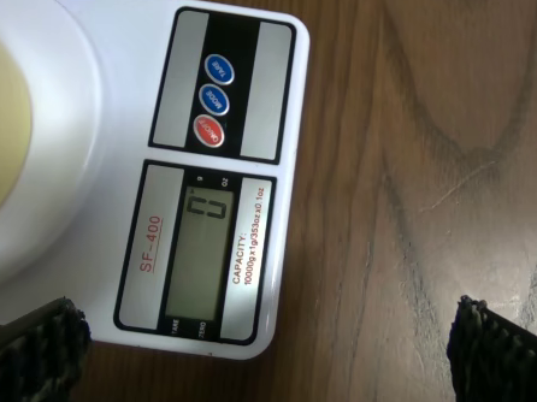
How wide should I open the fingers to get around the display?
Roughly 0.8 inches.
Along whichever side is longest, how long is the display?
Roughly 2.0 inches.
